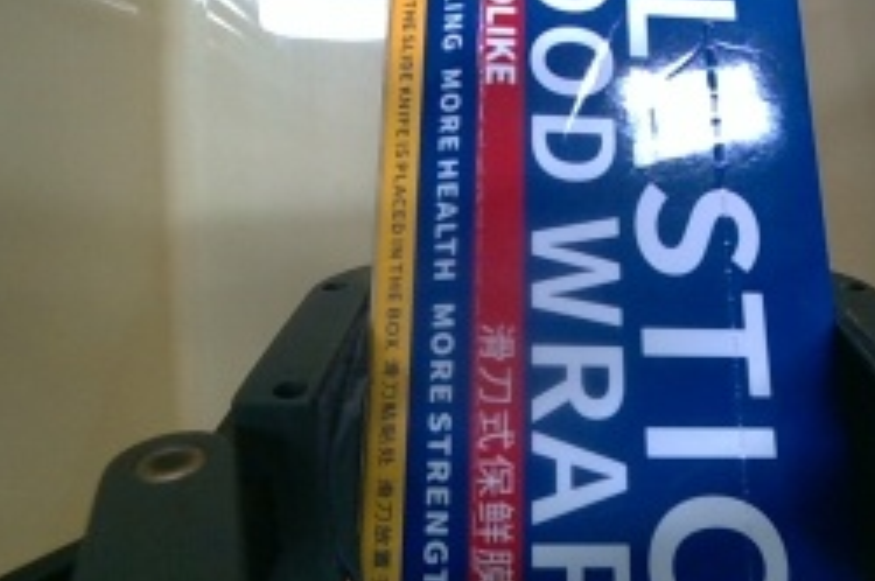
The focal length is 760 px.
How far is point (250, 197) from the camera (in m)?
0.229
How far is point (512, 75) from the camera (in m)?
0.093
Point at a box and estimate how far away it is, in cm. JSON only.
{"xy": [607, 551], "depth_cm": 8.0}
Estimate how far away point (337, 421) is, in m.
0.076
